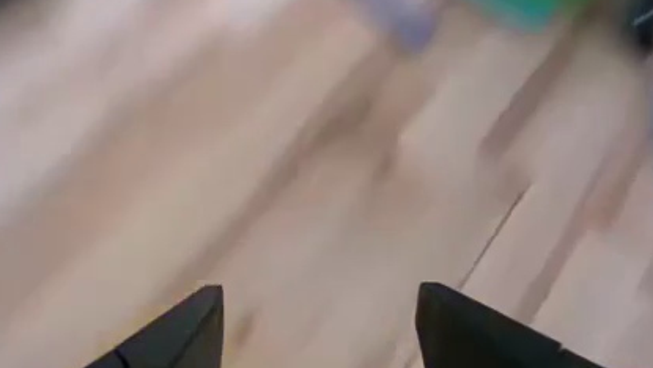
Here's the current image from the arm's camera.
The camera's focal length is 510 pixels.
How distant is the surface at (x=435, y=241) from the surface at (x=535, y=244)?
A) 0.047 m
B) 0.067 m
B
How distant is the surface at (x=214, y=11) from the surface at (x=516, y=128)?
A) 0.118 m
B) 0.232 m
B
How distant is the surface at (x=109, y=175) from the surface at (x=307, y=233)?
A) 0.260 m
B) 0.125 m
B
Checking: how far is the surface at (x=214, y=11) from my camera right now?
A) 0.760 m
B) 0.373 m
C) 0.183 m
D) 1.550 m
B
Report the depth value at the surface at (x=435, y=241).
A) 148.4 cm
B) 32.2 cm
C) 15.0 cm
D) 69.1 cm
B
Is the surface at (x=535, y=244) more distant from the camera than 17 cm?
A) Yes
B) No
A
